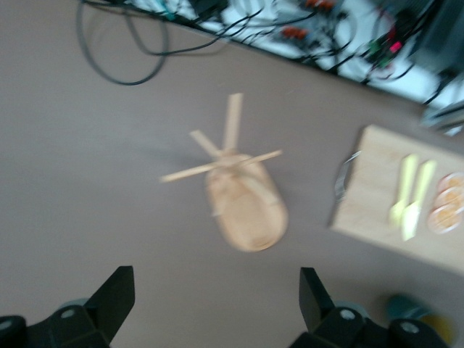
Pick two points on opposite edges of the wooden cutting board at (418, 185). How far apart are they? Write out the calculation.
Real size ~ 24.5 cm
Endpoints: (396, 251), (432, 146)
Size in pixels = sqrt((432 - 396)**2 + (251 - 146)**2) = 111 px
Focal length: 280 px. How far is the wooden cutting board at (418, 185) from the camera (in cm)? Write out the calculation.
Distance = focal length * real size / size in pixels = 280 * 24.5 / 111 = 61.8 cm
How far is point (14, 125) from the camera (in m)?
0.64
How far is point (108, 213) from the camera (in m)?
0.63
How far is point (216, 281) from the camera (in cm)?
61.9
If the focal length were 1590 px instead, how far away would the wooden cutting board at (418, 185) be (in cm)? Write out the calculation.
Distance = focal length * real size / size in pixels = 1590 * 24.5 / 111 = 350.9 cm
